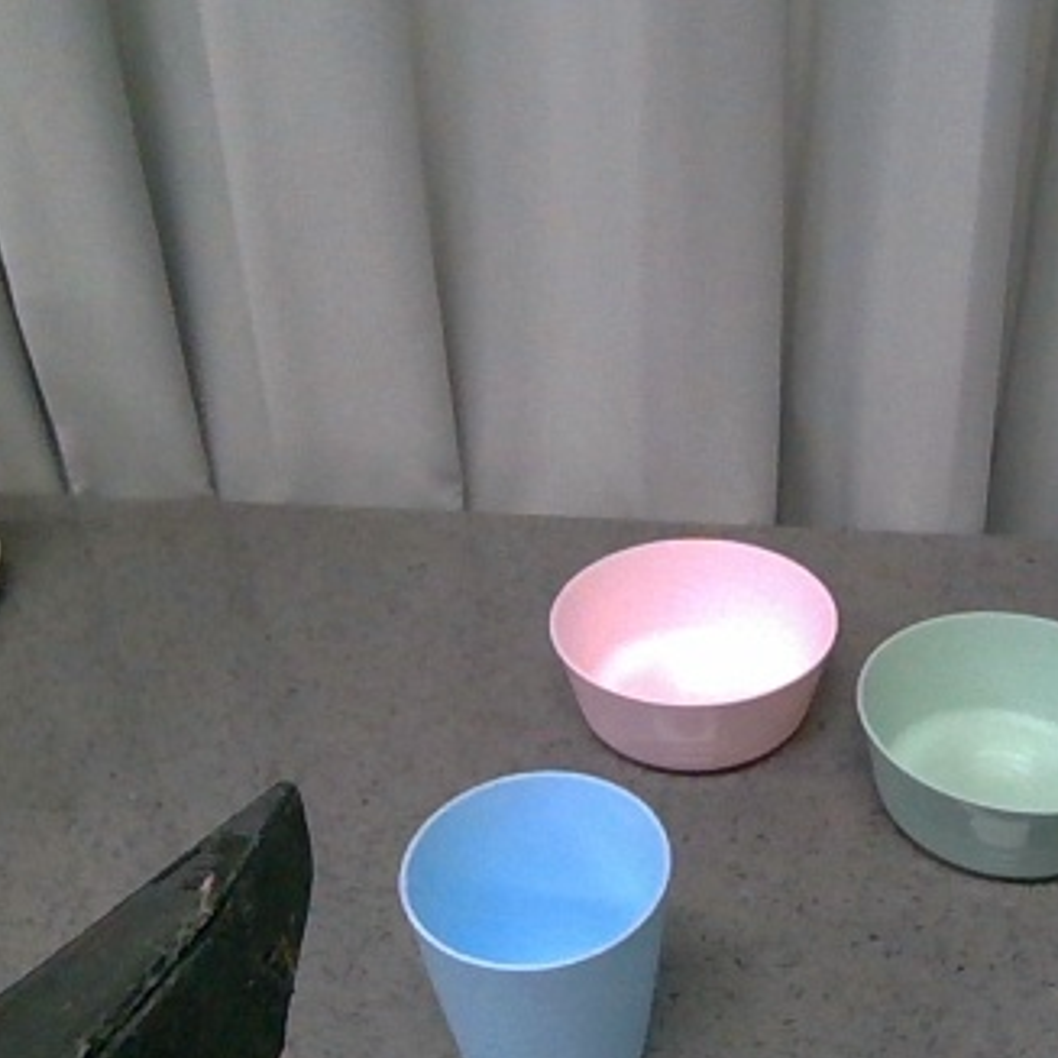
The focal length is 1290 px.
**Question:** distance from camera to the outer cup at column 535, row 878? [mm] No need to be exact.
**Answer:** 410

**Question:** In this image, is the pink bowl at column 694, row 642 narrower than 80 millimetres?
**Answer:** no

**Question:** What distance separates the pink bowl at column 694, row 642 from the camera? [mm] No need to be exact.
**Answer:** 586

**Question:** Say how far the pink bowl at column 694, row 642 is from the outer cup at column 535, row 878. [mm] No need to be exact.
**Answer:** 192

